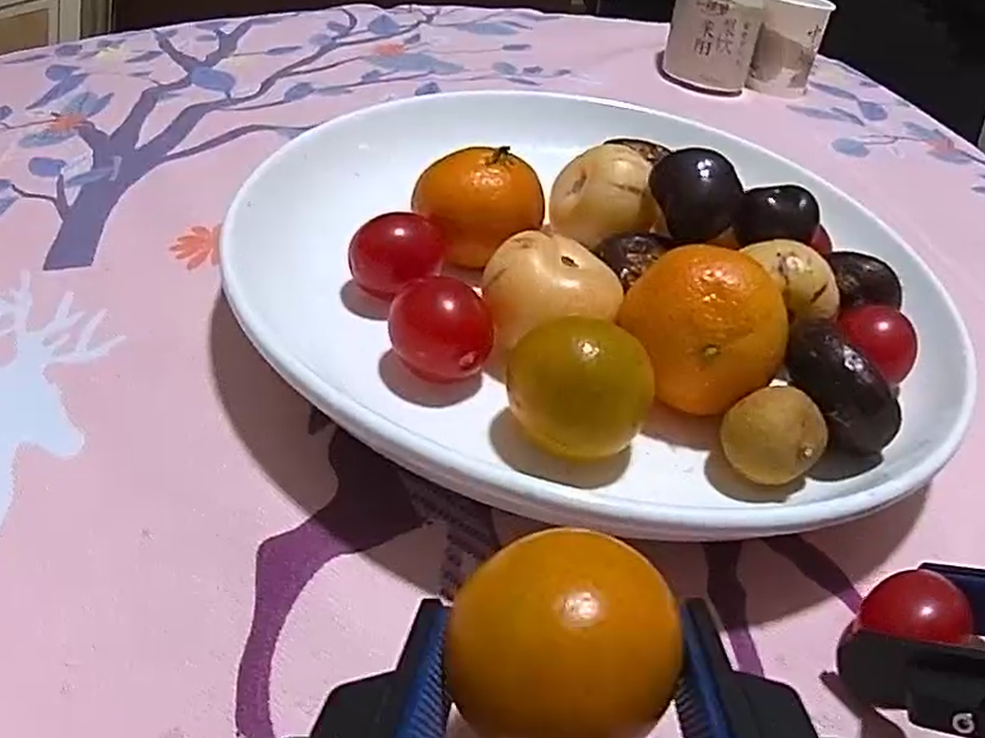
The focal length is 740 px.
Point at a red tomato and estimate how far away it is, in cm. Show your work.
Location: (440, 323)
Edge pixels: (410, 286), (473, 373)
Span in pixels = sqrt((473 - 410)^2 + (373 - 286)^2) = 107 px
Physical span ≈ 2.9 cm
Distance from the camera = focal length * physical span / span in pixels = 740 * 2.9 / 107 = 20.1 cm
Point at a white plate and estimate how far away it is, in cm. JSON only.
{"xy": [294, 297], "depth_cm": 21.4}
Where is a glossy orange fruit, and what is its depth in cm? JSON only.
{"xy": [481, 193], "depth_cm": 23.0}
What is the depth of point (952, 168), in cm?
46.5
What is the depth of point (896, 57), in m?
1.321
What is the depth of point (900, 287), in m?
0.242
